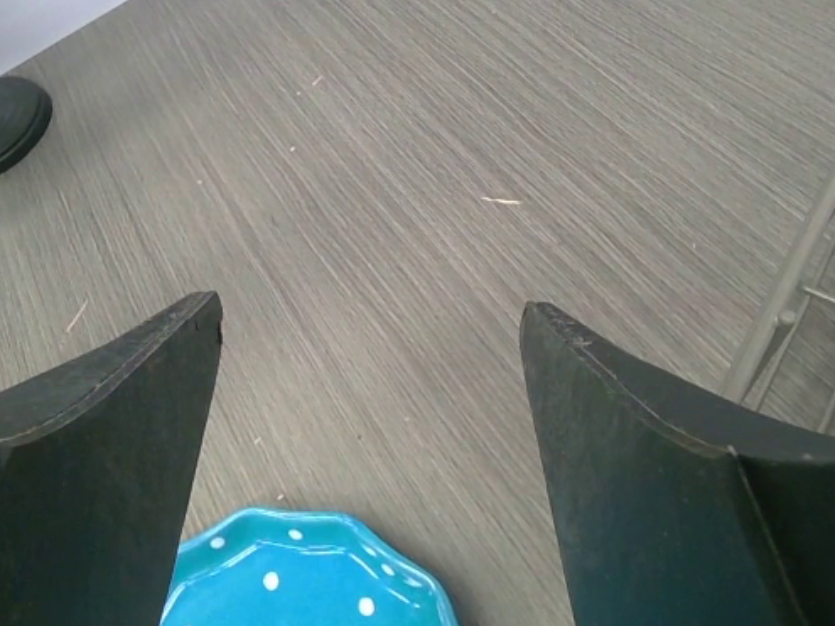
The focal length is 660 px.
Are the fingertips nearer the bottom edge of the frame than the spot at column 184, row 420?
no
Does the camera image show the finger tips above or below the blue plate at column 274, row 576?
above
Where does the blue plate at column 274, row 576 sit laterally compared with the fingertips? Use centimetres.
4.8 to the left
